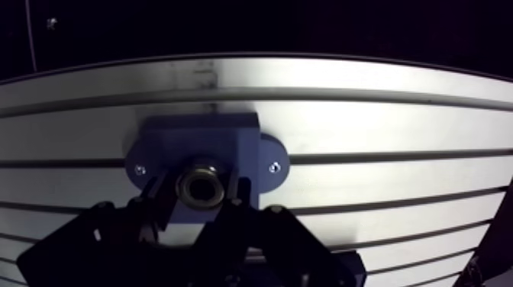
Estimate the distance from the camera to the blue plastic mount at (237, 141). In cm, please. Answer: 17.7 cm
